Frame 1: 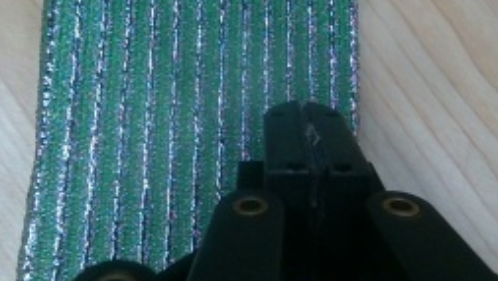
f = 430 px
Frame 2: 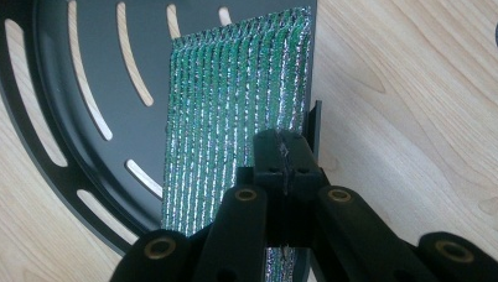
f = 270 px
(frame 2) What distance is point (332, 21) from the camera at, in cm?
19.9 cm

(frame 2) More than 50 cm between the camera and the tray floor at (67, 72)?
Nope

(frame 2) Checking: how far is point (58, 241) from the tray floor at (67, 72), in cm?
12.9 cm

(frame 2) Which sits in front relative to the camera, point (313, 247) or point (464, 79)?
Point (313, 247)

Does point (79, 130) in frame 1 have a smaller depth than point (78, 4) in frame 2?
Yep

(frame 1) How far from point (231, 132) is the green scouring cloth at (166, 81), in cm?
2.1 cm

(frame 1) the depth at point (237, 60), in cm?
11.4 cm

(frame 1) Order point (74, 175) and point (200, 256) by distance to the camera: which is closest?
Point (200, 256)

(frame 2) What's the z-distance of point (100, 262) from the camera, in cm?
19.7 cm

